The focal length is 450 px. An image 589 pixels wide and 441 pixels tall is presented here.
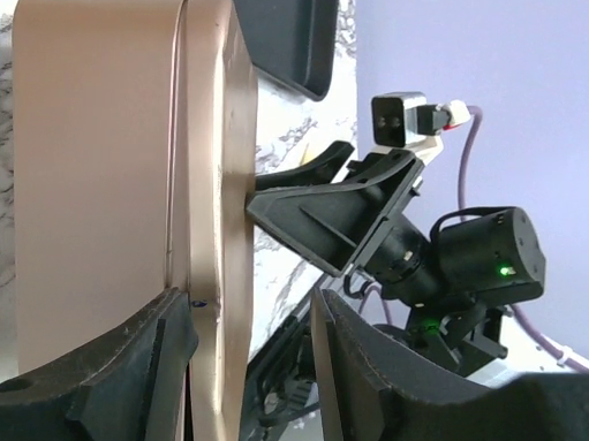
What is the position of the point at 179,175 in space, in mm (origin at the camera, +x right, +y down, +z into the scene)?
(-36, -14, 140)

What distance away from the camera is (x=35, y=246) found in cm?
14.4

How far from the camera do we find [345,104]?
2.099 feet

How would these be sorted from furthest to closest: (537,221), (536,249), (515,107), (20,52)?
(537,221) → (515,107) → (536,249) → (20,52)

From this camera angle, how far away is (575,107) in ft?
1.96

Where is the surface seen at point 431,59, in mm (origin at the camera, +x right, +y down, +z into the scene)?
(189, -222, 643)

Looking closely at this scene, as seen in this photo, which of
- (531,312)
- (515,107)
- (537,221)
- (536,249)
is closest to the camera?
(536,249)

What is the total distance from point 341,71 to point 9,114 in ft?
1.55

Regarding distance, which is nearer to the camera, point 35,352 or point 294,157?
point 35,352

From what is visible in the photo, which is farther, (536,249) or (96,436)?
(536,249)

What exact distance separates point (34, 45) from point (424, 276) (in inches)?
12.36

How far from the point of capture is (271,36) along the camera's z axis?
0.43 m

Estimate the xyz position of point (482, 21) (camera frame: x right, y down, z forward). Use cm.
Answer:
(24.1, -25.6, 60.3)

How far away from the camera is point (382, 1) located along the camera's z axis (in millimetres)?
639

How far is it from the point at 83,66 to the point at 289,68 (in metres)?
0.36

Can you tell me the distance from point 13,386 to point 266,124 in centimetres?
39.6

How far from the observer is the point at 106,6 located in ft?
0.45

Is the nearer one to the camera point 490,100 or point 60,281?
point 60,281

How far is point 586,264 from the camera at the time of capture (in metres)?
0.66

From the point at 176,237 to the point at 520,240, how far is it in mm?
276

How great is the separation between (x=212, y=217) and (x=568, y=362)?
40.6 centimetres

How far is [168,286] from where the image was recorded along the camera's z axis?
0.14 m

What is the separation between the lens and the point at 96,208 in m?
0.14
